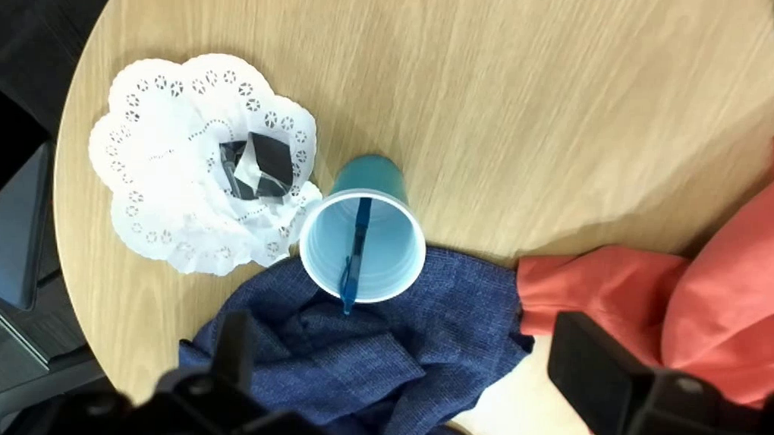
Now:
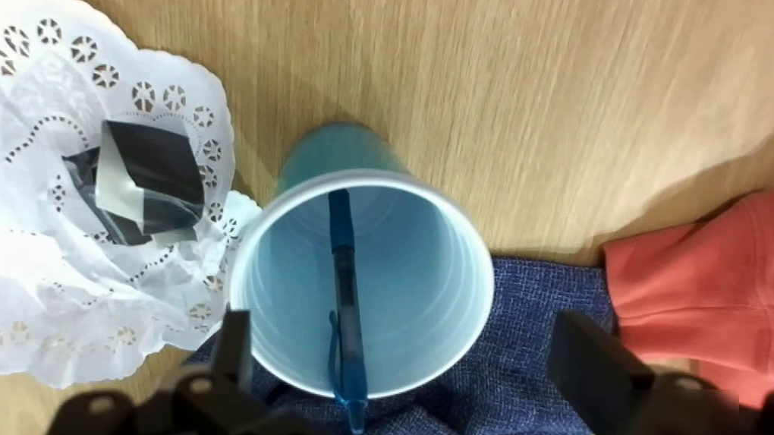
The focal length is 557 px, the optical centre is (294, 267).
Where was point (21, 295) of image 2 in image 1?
[172, 215]
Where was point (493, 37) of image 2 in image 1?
[470, 126]
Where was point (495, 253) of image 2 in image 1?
[453, 248]
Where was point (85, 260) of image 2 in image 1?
[215, 202]
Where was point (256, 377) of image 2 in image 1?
[294, 293]
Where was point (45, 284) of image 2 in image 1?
[187, 212]
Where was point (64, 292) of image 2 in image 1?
[196, 219]
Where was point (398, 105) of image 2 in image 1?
[410, 152]
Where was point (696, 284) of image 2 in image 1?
[566, 291]
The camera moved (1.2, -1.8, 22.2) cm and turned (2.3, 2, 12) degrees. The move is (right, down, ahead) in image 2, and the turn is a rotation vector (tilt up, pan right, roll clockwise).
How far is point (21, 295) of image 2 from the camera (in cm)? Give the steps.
Same point in image 1: (172, 215)
Lens distortion: small
Corrected for the turn = (172, 215) rotated by (-2.3, -2, -12) degrees = (146, 266)
Disparity in x = 146 − 21 = 125 px
Pixels from centre = 146 − 294 = -148 px
Depth = (focal length × move right − pixels from centre × move ahead) ÷ disparity = (557 × 1.2 − (-148) × 22.2) ÷ 125 = (668.4 − (-3285.6)) ÷ 125 = 3954 ÷ 125 = 31.6 cm
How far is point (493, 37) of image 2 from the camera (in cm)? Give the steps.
Same point in image 1: (470, 126)
Lens distortion: small
Corrected for the turn = (470, 126) rotated by (-2.3, -2, -12) degrees = (417, 120)
Disparity in y = 120 − 37 = 83 px
Pixels from centre = 120 − 267 = -147 px
Depth = (focal length × move down − pixels from centre × move ahead) ÷ disparity = (557 × (-1.8) − (-147) × 22.2) ÷ 83 = (-1002.6 − (-3263.4)) ÷ 83 = 2260.8 ÷ 83 = 27.2 cm
